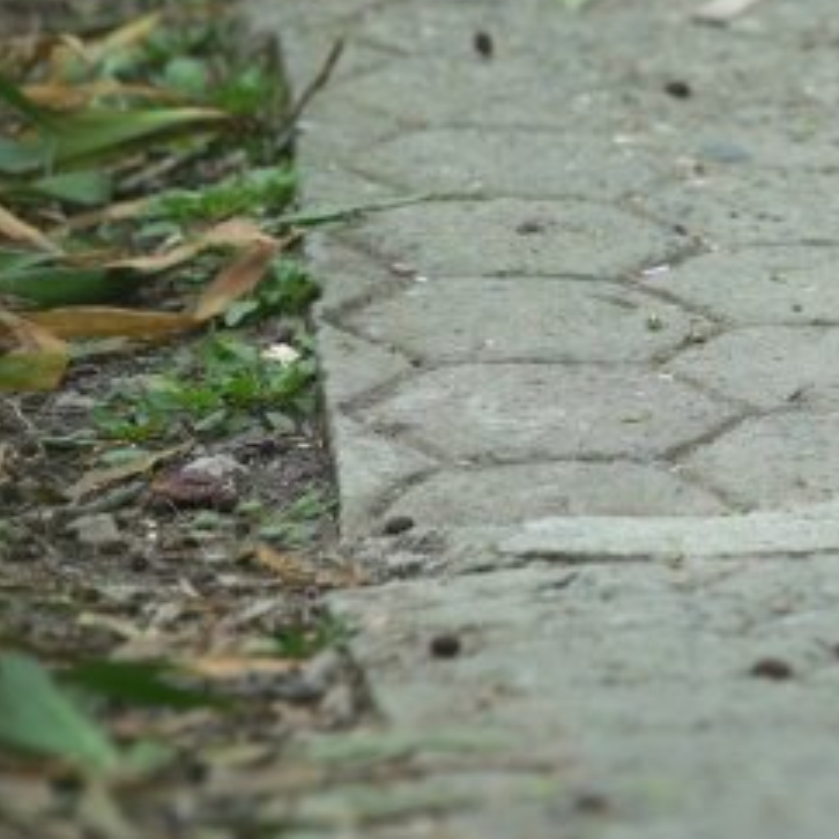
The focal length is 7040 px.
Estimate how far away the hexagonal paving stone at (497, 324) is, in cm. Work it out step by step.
Edges: (343, 320), (691, 324)
Actual span ≈ 30.5 cm
Span in the image = √((691 − 343)² + (324 − 320)²) = 348 px
Distance from the camera = focal length × actual span / span in the image = 7040 × 30.5 / 348 = 617.0 cm
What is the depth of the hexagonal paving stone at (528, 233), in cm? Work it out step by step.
Edges: (329, 233), (682, 241)
Actual span ≈ 33.0 cm
Span in the image = √((682 − 329)² + (241 − 233)²) = 353 px
Distance from the camera = focal length × actual span / span in the image = 7040 × 33.0 / 353 = 658.1 cm
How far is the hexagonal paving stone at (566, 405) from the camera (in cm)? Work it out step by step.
Edges: (362, 414), (726, 414)
Actual span ≈ 29.8 cm
Span in the image = 726 − 362 = 364 px
Distance from the camera = focal length × actual span / span in the image = 7040 × 29.8 / 364 = 576.4 cm
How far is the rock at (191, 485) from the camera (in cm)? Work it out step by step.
Edges: (149, 487), (240, 488)
Actual span ≈ 7.1 cm
Span in the image = √((240 − 149)² + (488 − 487)²) = 91 px
Distance from the camera = focal length × actual span / span in the image = 7040 × 7.1 / 91 = 549.3 cm
